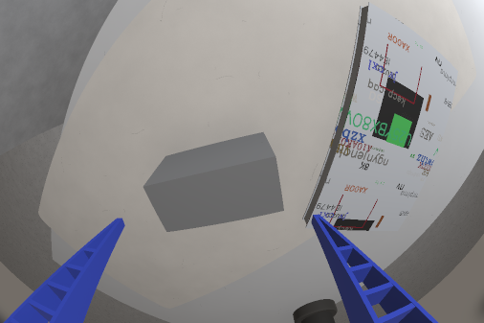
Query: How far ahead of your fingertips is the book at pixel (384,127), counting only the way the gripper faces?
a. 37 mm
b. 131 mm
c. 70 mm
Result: c.
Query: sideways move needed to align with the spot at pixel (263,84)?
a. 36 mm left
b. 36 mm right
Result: b.
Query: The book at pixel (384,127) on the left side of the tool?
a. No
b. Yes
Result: a.
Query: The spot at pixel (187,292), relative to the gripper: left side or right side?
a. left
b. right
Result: a.
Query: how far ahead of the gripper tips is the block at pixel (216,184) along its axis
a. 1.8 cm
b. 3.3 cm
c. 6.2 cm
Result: b.
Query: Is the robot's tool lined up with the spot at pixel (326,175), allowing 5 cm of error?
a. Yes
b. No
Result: b.
